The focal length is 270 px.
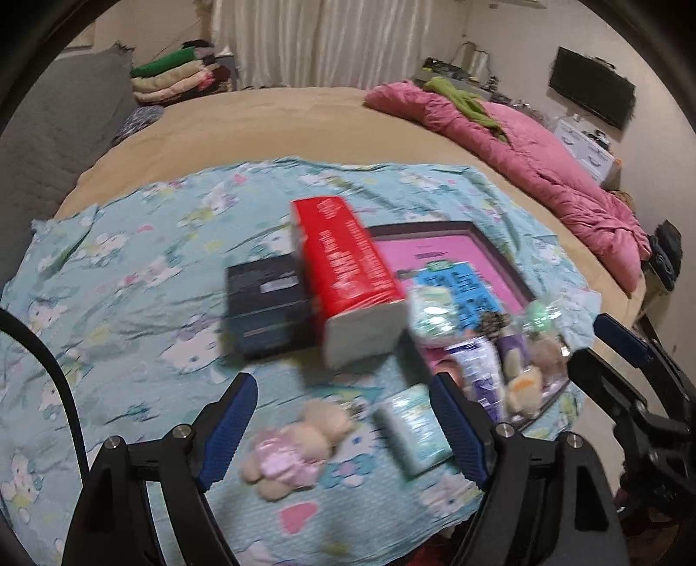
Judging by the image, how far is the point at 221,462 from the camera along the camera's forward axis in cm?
7.1

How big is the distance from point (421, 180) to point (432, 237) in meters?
0.227

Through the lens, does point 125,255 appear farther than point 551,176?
No

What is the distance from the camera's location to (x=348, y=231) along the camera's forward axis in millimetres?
265

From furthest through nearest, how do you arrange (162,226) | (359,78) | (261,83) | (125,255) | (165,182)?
(359,78)
(261,83)
(165,182)
(162,226)
(125,255)

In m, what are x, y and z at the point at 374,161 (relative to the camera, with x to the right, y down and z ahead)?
(0.069, -0.343, 0.573)

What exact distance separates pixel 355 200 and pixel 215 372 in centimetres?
36.6

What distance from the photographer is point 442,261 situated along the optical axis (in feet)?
1.230

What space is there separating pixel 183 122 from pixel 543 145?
1429mm

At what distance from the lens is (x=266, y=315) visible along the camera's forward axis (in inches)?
8.98

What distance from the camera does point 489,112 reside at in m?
0.824

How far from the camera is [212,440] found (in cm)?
6.9

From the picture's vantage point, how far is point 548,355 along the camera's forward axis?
232 millimetres

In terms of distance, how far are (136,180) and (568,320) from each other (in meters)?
0.951

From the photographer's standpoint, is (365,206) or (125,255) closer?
(125,255)

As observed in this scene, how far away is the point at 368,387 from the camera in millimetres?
258

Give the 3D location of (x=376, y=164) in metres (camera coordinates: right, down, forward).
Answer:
(0.072, -0.319, 0.549)

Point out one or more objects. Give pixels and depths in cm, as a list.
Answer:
- cat-print sheet (131, 305): 26.6 cm
- pink dress (292, 449): 18.6 cm
- pale green tissue packet (413, 436): 20.2 cm
- pink quilt (544, 170): 60.5 cm
- tray (492, 248): 38.6 cm
- dark box (266, 305): 22.7 cm
